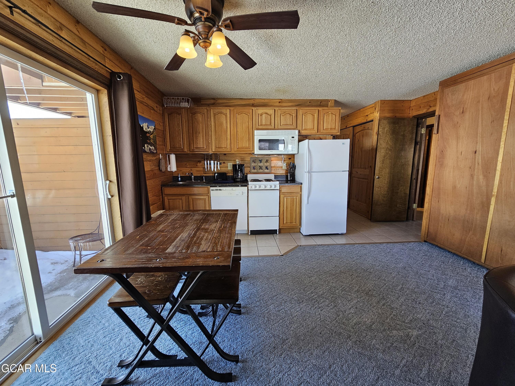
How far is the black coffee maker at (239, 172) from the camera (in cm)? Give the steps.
Endpoints: (238, 163), (239, 181)
Real span ~ 36.6 cm
Span in the image = sqrt((239 - 238)**2 + (181 - 163)**2) = 18 px
Focal length ~ 190 px
Distance = focal length * real span / span in the image = 190 * 36.6 / 18 = 386.3 cm
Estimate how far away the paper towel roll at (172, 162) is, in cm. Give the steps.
Endpoints: (171, 153), (172, 171)
Real span ~ 32.0 cm
Span in the image = sqrt((172 - 171)**2 + (171 - 153)**2) = 18 px
Distance = focal length * real span / span in the image = 190 * 32.0 / 18 = 337.8 cm
